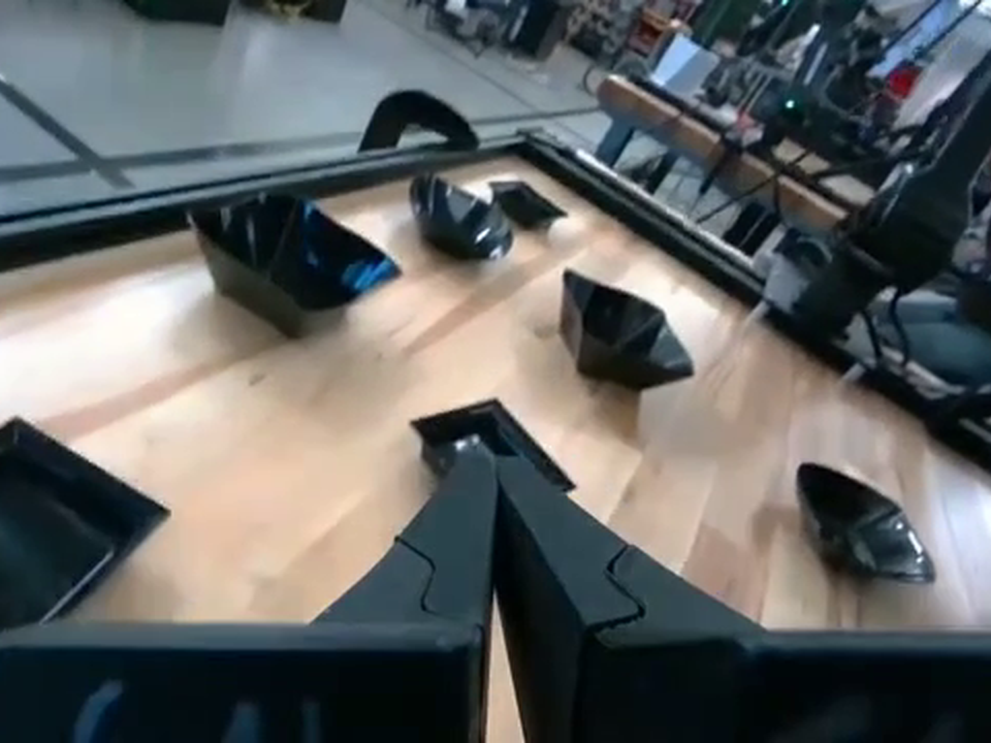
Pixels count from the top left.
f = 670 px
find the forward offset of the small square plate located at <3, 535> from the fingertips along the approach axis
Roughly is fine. ~73 mm
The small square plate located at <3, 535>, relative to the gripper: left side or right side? left
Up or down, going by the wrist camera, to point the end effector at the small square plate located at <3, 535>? down
